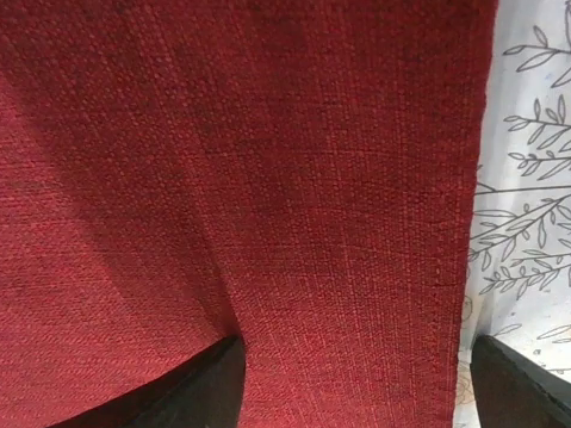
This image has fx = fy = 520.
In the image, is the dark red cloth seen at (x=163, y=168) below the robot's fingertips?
No.
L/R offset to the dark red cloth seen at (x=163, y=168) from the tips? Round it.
4 centimeters left.
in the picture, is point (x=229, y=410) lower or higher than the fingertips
Lower.
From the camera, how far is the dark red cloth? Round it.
10 centimeters.
